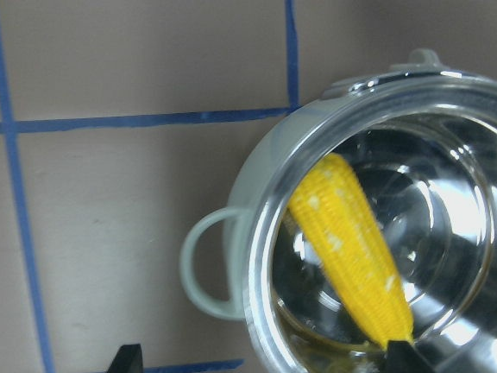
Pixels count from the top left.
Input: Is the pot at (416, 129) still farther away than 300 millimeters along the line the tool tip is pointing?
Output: nope
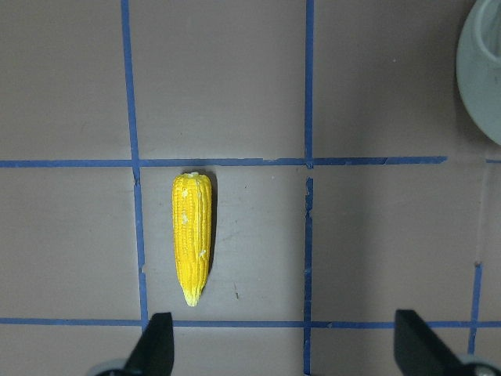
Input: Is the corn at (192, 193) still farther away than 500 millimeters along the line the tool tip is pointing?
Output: nope
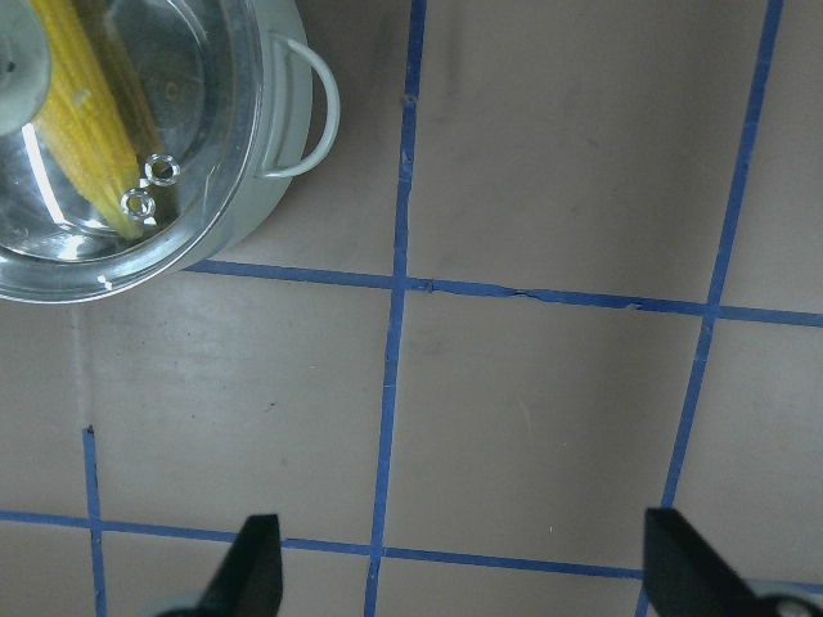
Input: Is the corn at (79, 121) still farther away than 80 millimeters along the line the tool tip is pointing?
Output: yep
